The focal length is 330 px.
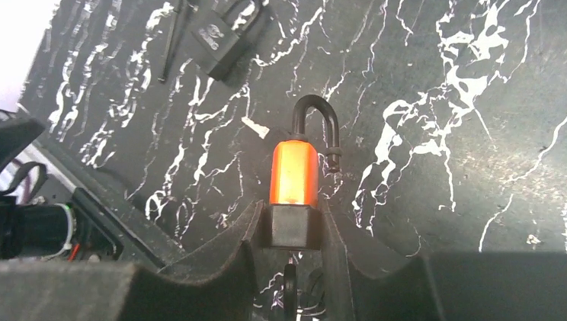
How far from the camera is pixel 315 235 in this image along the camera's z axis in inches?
4.90

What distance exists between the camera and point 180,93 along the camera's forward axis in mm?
368

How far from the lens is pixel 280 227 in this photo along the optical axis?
0.122m

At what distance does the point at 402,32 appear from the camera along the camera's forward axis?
25.6cm

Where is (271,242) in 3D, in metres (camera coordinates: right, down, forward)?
(-0.004, 0.030, 0.122)

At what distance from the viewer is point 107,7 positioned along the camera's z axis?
1.511ft

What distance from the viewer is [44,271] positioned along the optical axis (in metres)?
0.035

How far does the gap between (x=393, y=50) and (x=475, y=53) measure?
58 millimetres

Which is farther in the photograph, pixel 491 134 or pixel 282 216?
pixel 491 134

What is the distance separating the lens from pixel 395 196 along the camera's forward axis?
0.242 meters

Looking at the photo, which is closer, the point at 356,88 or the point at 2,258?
the point at 356,88

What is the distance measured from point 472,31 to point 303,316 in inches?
9.92

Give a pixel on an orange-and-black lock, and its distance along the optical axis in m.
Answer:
(294,173), 0.127 m

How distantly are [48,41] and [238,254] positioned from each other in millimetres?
603

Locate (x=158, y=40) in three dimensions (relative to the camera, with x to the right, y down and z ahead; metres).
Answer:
(-0.148, -0.143, 0.399)

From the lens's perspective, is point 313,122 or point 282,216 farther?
point 313,122

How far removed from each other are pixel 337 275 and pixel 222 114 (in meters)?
0.276

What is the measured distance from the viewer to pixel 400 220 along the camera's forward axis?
23.8cm
